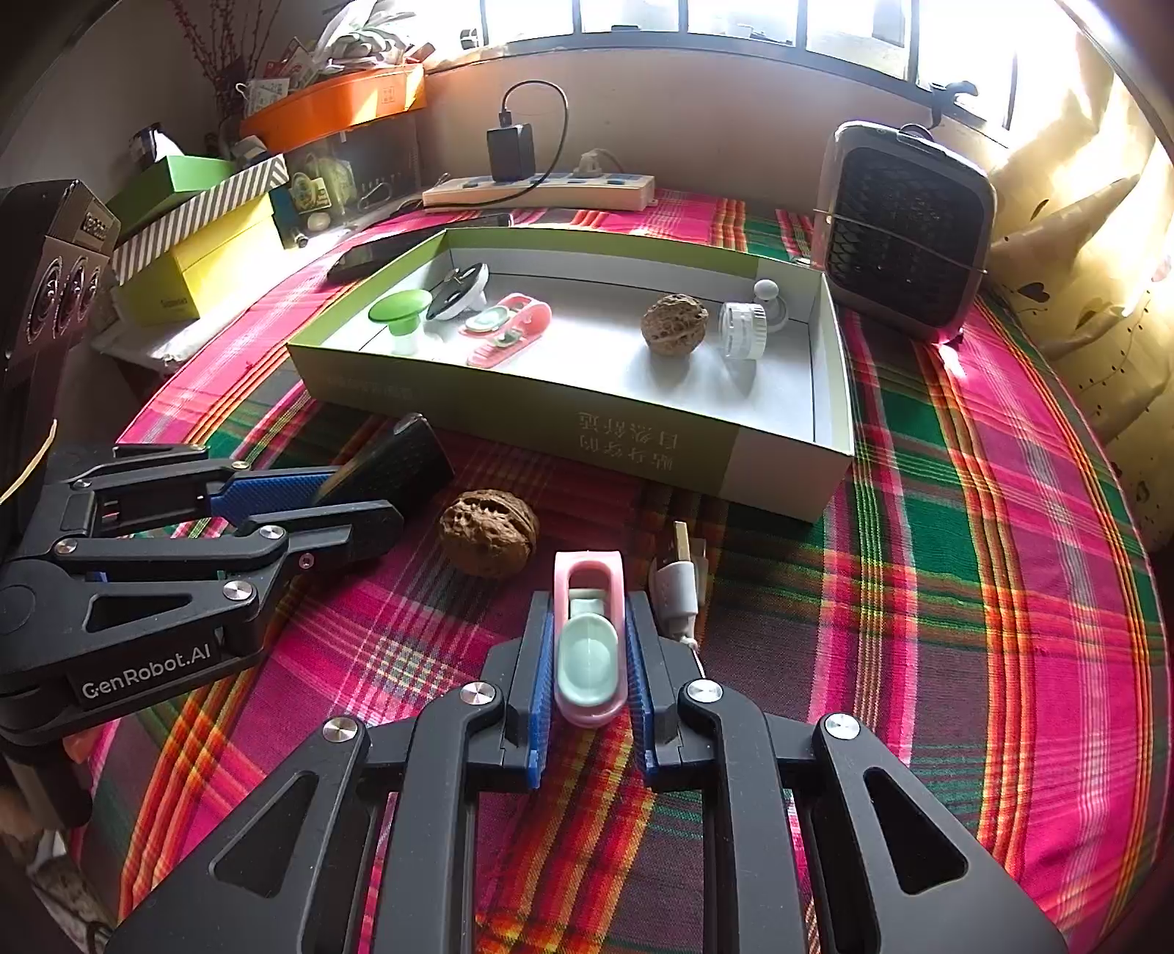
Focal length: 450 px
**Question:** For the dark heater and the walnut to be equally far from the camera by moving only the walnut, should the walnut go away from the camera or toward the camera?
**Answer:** away from the camera

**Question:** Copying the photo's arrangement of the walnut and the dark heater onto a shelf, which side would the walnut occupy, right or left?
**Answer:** left

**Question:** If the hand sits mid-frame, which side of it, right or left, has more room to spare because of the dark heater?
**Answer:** left

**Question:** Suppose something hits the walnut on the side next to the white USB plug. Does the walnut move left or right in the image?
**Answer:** left

